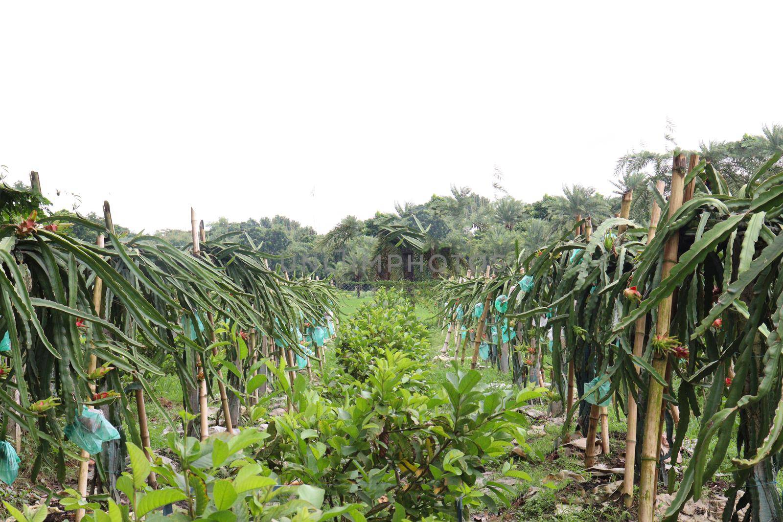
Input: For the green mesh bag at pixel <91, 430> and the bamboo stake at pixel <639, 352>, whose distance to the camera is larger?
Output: the bamboo stake
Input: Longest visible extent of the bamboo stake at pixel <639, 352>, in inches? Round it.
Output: 87 in
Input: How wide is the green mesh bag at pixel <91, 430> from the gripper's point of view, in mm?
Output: 235 mm
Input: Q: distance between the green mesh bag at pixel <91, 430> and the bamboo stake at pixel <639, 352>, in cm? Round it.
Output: 329 cm
